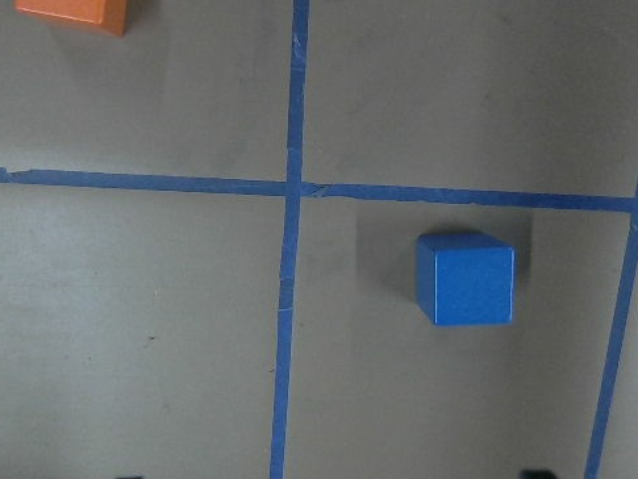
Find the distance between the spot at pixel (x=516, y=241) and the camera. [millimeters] roughly 427 millimeters
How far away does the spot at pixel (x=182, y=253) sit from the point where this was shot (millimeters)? roughly 412 millimeters
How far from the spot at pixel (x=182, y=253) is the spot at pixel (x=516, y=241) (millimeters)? roughly 230 millimeters
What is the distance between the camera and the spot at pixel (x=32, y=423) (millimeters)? roughly 426 millimeters
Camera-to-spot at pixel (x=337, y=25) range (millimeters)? roughly 393 millimeters
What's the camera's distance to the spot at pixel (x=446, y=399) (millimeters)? roughly 444 millimeters
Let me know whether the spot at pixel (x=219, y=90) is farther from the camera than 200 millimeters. yes
